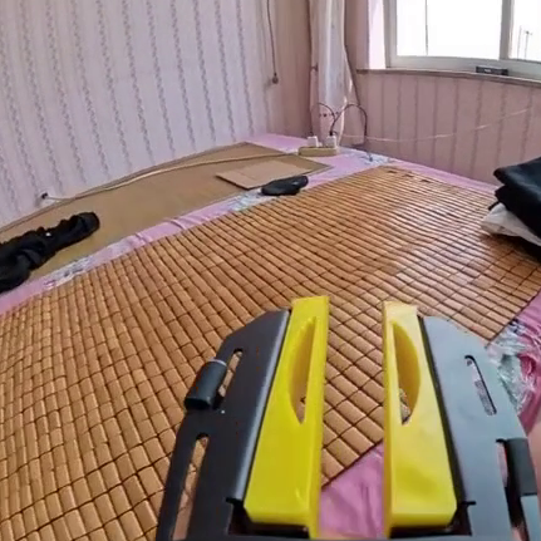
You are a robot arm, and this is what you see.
Find the real distance, not the image one, between point [521, 78] and point [230, 136]. Give it in cm. A rough figure will do. Just the number.
193
Check if point [359, 57] is closer to camera than point [510, 57]. Return a boolean.
false
What's the camera depth reading for point [521, 78] (cm)? A rough figure will do. Just the number.
141
Depth reading at point [406, 123] (cm)? A rough figure will do. Just the number.
217
farther from camera: point [171, 181] or point [230, 136]?
point [230, 136]
